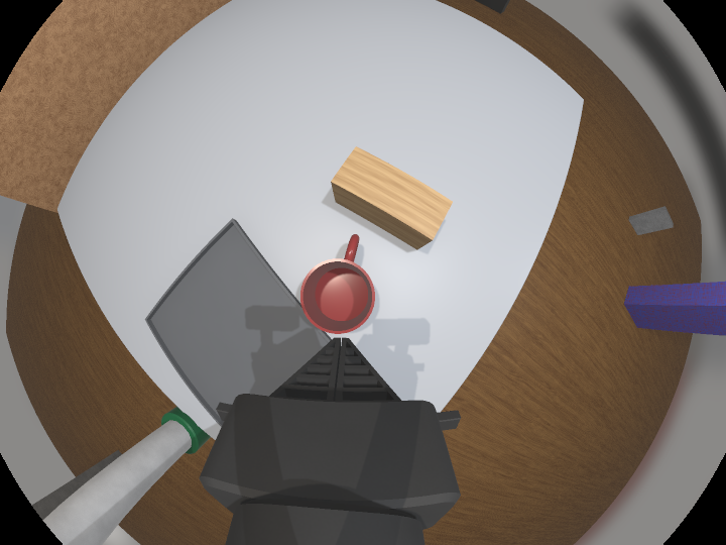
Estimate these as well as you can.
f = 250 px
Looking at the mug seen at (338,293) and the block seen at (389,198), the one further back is the mug.
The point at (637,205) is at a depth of 1243 millimeters.
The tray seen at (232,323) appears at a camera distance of 338 millimeters.
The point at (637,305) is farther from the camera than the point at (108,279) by 699 millimeters.
